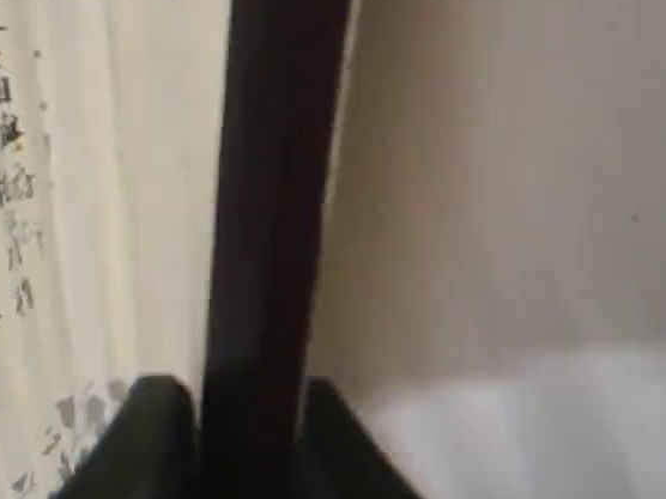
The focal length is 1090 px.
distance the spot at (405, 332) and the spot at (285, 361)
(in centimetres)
around 7.0 centimeters

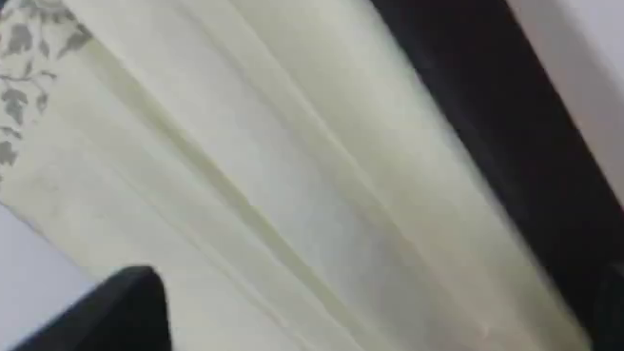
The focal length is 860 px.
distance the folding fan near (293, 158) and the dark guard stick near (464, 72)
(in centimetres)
around 4.3 centimeters

